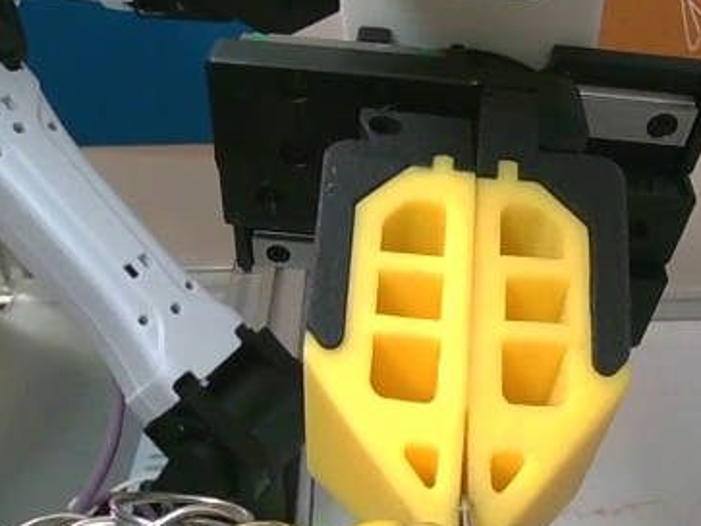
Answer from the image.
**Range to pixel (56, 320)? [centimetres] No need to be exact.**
Around 68 cm.

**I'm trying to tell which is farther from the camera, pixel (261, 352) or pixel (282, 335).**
Pixel (282, 335).

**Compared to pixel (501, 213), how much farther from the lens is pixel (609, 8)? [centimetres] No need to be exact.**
Around 48 cm.

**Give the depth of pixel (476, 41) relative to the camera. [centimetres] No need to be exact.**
Around 15 cm.

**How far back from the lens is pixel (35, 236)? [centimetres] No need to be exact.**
Around 38 cm.

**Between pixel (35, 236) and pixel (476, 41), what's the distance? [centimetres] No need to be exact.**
Around 30 cm.

